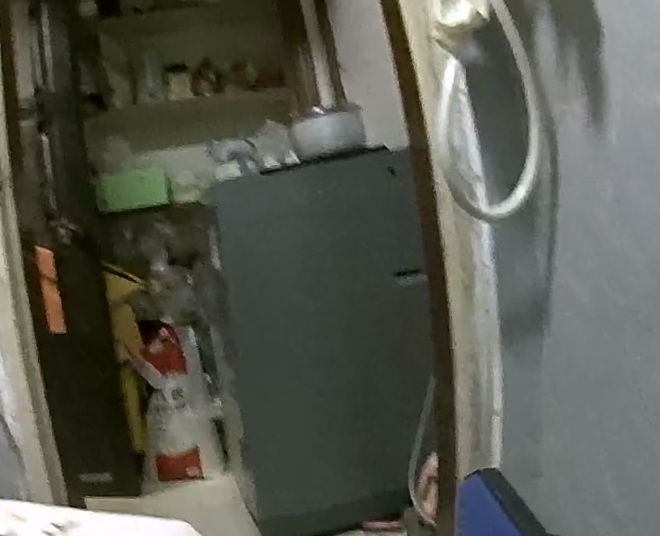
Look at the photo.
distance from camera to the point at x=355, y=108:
1.3m
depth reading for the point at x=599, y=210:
0.7m
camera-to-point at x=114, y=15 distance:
1.9m
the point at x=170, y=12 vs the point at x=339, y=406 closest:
the point at x=339, y=406
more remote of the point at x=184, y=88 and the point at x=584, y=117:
the point at x=184, y=88
